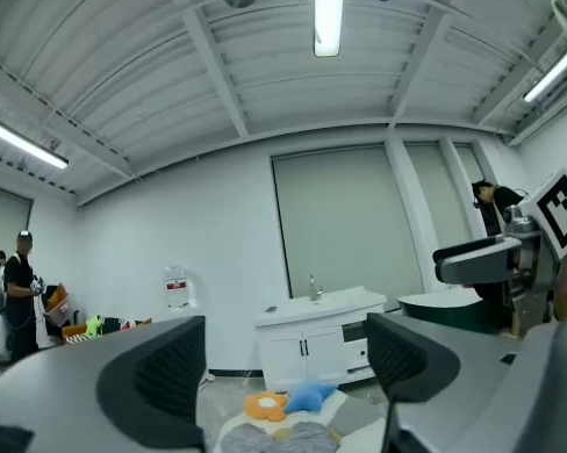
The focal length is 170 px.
1. Does point column 268, row 70 lie beyond 2.5 m of the camera? True or false?
false
2. Could you estimate how far point column 454, row 185 is from the camera?
1.84 m
3. Estimate the real-world distance between point column 349, row 180 and point column 413, row 102.
1.39 m
4. Judging from the image, how far is point column 287, row 156 from point column 268, row 70?
1.03 m
